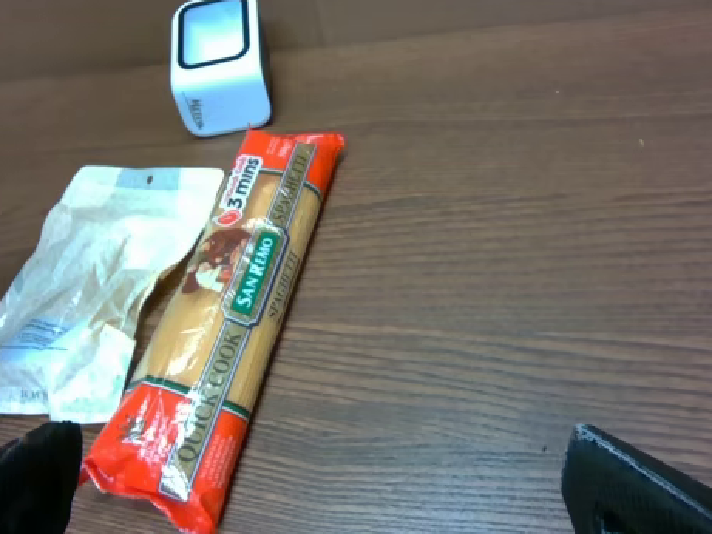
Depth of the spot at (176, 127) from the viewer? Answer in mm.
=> The depth is 520 mm.
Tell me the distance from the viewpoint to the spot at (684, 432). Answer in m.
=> Looks like 0.263 m.
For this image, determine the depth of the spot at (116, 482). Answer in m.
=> It's 0.249 m away.
